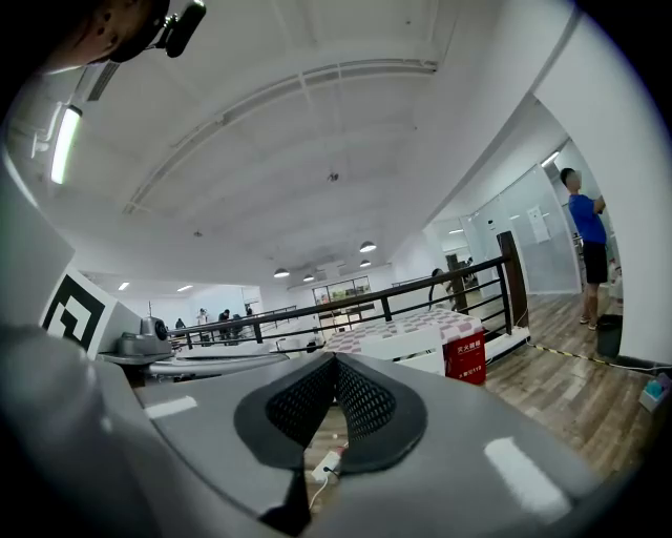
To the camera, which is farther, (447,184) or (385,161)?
(385,161)

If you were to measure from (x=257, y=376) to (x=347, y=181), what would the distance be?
3.893 m

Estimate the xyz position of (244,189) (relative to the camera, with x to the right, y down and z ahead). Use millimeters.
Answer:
(-1881, -1714, 2773)

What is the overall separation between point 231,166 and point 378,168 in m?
2.954

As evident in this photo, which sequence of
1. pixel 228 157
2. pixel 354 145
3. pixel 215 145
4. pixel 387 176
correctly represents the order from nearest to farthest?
1. pixel 215 145
2. pixel 228 157
3. pixel 354 145
4. pixel 387 176

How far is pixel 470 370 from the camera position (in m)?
0.931

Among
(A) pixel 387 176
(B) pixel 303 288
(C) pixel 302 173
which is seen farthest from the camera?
(B) pixel 303 288

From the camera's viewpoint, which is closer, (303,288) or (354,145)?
(354,145)

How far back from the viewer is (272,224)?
4124 millimetres

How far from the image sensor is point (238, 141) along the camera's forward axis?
5.944 ft

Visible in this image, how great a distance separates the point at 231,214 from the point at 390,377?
436.5 centimetres

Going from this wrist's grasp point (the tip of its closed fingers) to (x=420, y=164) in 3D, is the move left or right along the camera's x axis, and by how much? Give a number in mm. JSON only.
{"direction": "right", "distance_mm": 1562}

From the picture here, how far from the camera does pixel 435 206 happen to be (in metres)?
2.439

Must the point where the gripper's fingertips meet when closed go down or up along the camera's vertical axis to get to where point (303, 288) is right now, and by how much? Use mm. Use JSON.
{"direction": "down", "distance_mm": 612}

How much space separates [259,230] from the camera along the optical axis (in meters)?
4.237

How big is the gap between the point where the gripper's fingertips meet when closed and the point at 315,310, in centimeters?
140.9

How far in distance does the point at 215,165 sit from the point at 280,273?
11.699 ft

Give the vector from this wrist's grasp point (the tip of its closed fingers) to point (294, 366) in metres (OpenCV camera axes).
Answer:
(-0.017, 0.002, -0.022)

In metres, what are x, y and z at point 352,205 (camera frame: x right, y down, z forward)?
(0.457, -1.889, 4.211)

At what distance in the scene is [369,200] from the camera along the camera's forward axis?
4127 millimetres

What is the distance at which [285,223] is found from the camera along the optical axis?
4.259 meters

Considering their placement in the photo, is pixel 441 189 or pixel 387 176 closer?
pixel 441 189

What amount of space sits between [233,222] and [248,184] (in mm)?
1328

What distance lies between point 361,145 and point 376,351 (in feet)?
10.695

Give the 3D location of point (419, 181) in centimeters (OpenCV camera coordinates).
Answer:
(163.4, -179.8, 264.2)

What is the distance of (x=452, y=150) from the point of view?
152.1cm

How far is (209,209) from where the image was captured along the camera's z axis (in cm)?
288.2
